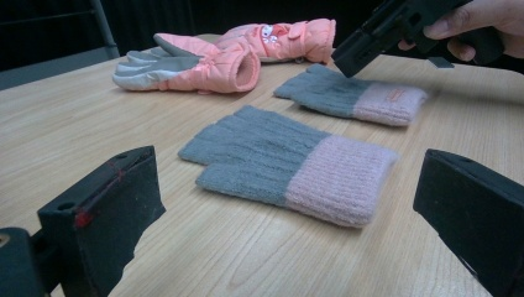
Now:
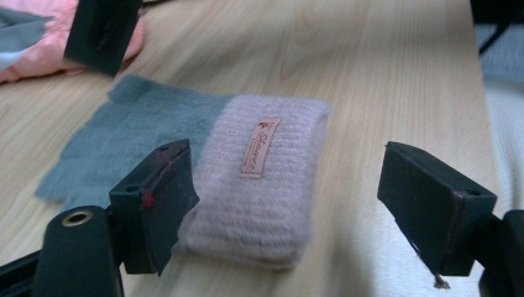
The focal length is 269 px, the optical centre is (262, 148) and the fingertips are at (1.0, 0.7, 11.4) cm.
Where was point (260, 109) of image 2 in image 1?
[346, 145]
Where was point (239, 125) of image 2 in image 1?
[332, 151]
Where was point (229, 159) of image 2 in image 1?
[323, 168]
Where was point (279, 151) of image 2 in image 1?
[360, 170]
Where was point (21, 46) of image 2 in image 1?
[179, 69]
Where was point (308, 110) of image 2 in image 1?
[381, 154]
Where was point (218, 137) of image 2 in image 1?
[316, 154]
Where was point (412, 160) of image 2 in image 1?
[462, 171]
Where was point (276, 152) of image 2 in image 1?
[358, 170]
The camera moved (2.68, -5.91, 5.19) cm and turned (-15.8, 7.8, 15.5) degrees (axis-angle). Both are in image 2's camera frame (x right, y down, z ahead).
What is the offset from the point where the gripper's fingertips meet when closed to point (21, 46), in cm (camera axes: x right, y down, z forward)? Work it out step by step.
Same point in image 1: (179, 69)
Lens distortion: small
Without the rotation = (179, 69) rotated by (15.8, -7.8, -15.5) degrees = (90, 9)
Shift in x = 90 - 21 = 69 px
Pixels from centre = 90 - 262 = -172 px
Depth = (focal length * move right - pixels from centre * move ahead) / shift = (269 * 2.68 - (-172) * 5.19) / 69 = (720.92 - (-892.68)) / 69 = 1613.6 / 69 = 23.4 cm
Right of the camera = (x - centre x) * depth / focal length = (21 - 262) * 23.4 / 269 = -21.0 cm
Down from the camera = (y - centre y) * depth / focal length = (46 - 148) * 23.4 / 269 = -8.9 cm
Offset = (right, down, depth) - fingertips = (-21.0, -8.9, 23.4) - (1.0, 0.7, 11.4) = (-22.0, -9.6, 12.0) cm
Is that point where the fingertips would close? no
